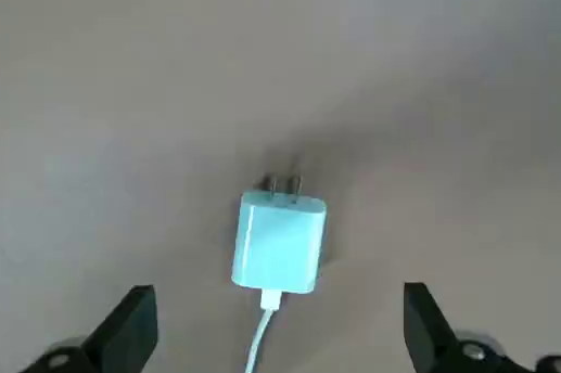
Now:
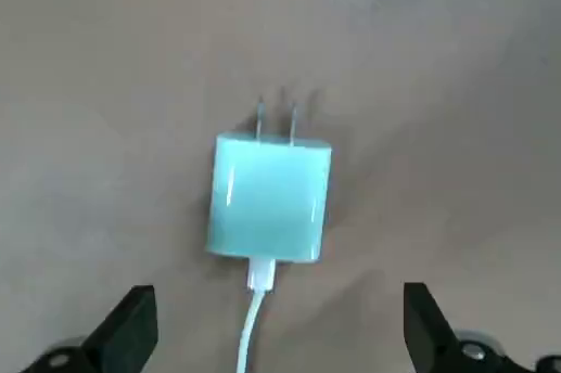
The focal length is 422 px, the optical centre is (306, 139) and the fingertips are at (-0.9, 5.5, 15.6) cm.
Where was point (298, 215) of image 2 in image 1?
[299, 260]
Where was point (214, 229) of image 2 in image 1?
[236, 266]
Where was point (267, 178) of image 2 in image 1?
[277, 233]
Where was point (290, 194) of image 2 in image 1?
[293, 245]
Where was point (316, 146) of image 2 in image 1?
[314, 211]
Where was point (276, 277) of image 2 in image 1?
[282, 300]
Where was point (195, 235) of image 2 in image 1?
[223, 251]
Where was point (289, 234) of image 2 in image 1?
[292, 274]
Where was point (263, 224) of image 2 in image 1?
[273, 266]
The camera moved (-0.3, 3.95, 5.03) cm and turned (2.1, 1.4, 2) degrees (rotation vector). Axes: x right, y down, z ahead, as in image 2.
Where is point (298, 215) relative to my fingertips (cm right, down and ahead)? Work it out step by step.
In image 1: (299, 260)
Lens distortion: small
Corrected for the turn = (299, 260) rotated by (-2.1, -1.4, -2) degrees = (293, 277)
Disparity in y = 277 − 215 = 62 px
Pixels from centre = 277 − 139 = 138 px
Depth = (focal length × move down − pixels from centre × move ahead) / disparity = (422 × 3.95 − 138 × 5.03) / 62 = (1666.9 − 694.14) / 62 = 972.76 / 62 = 15.7 cm
Right of the camera = (x − centre x) × depth / focal length = (298 − 306) × 15.7 / 422 = -0.3 cm
Down from the camera = (y − centre y) × depth / focal length = (215 − 139) × 15.7 / 422 = 2.8 cm
From the fingertips = (right, down, depth) − fingertips = (-0.3, 2.8, 15.7) − (-0.9, 5.5, 15.6) = (0.6, -2.7, 0.1) cm
Is that point where the fingertips would close? no
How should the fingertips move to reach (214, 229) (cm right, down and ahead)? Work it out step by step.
In image 1: (236, 266)
Lens distortion: small
Corrected for the turn = (236, 266) rotated by (-2.1, -1.4, -2) degrees = (229, 286)
Disparity in y = 286 − 229 = 57 px
Pixels from centre = 286 − 139 = 147 px
Depth = (focal length × move down − pixels from centre × move ahead) / disparity = (422 × 3.95 − 147 × 5.03) / 57 = (1666.9 − 739.41) / 57 = 927.49 / 57 = 16.3 cm
Right of the camera = (x − centre x) × depth / focal length = (214 − 306) × 16.3 / 422 = -3.6 cm
Down from the camera = (y − centre y) × depth / focal length = (229 − 139) × 16.3 / 422 = 3.5 cm
From the fingertips = (right, down, depth) − fingertips = (-3.6, 3.5, 16.3) − (-0.9, 5.5, 15.6) = (-2.7, -2.0, 0.7) cm
Is that point where the fingertips would close? no
